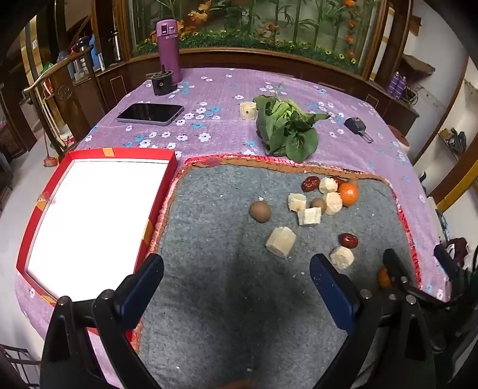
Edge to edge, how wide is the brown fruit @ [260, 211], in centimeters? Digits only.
2.9
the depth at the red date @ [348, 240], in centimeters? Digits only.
19.7
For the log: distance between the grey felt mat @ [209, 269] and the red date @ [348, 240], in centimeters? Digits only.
17.1
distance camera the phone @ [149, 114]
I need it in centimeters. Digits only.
34.4
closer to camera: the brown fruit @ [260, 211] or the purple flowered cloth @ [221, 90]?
brown fruit
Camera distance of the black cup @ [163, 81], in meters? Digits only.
0.387
